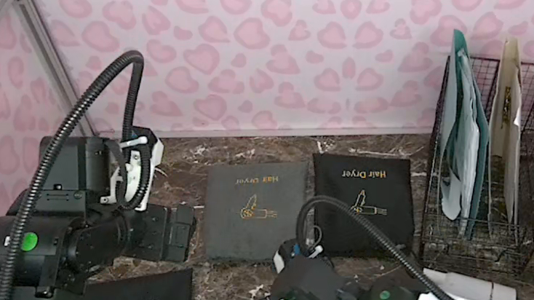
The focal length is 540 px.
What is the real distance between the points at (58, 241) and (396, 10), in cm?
79.5
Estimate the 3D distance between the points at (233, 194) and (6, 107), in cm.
44.2
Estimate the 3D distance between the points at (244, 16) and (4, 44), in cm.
43.0
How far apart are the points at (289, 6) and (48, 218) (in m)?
0.684
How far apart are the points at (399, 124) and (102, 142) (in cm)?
83.7
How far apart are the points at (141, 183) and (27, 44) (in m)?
0.659
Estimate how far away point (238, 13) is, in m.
1.047
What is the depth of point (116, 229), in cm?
55.7
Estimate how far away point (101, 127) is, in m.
1.274
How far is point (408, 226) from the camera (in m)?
1.057
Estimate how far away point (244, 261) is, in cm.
102.2
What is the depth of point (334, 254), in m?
1.025
